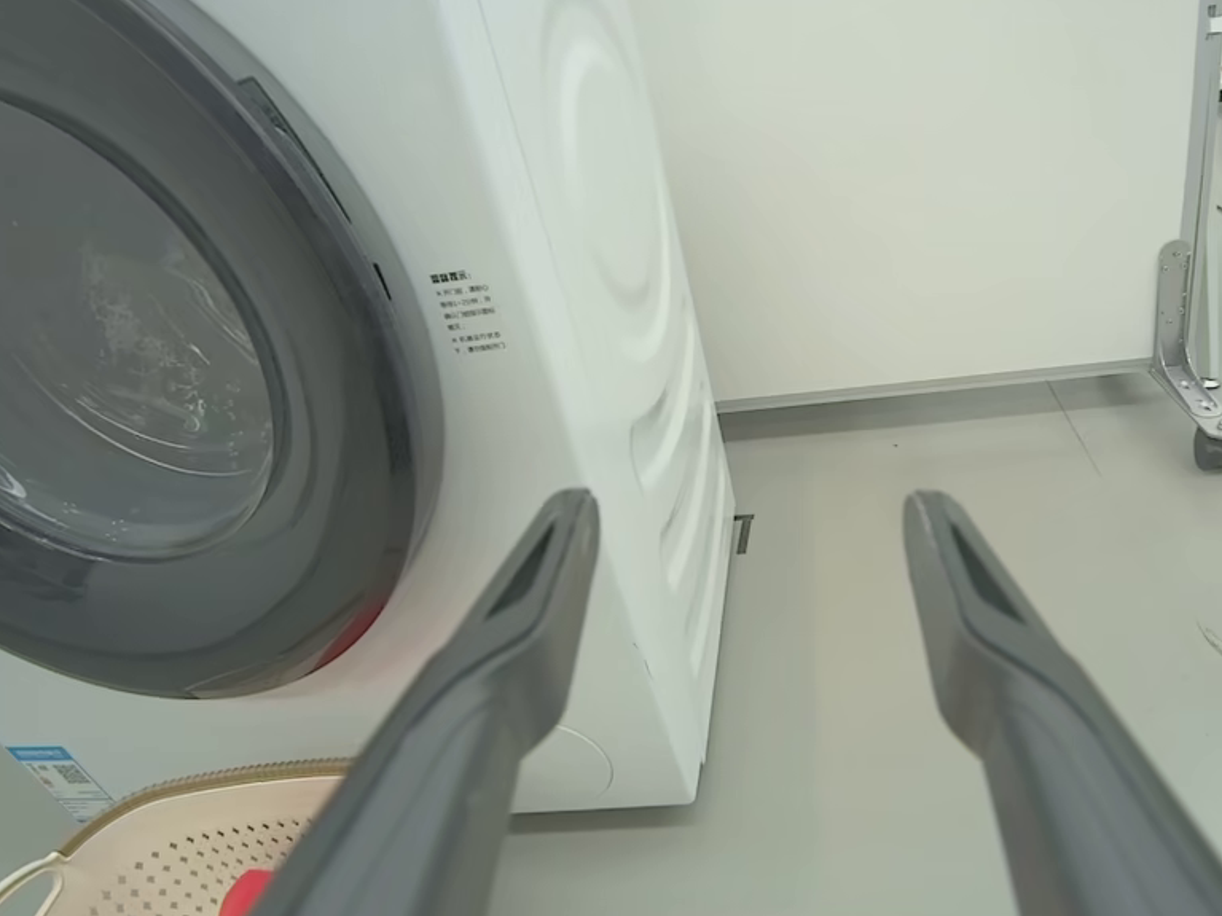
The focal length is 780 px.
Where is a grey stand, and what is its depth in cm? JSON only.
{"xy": [1219, 429], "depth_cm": 77.3}
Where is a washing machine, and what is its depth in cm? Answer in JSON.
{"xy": [199, 301], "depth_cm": 40.2}
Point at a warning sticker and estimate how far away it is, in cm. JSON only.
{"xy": [43, 759], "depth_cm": 60.9}
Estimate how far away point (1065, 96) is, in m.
0.74
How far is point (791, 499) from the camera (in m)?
0.95
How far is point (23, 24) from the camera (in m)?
0.31
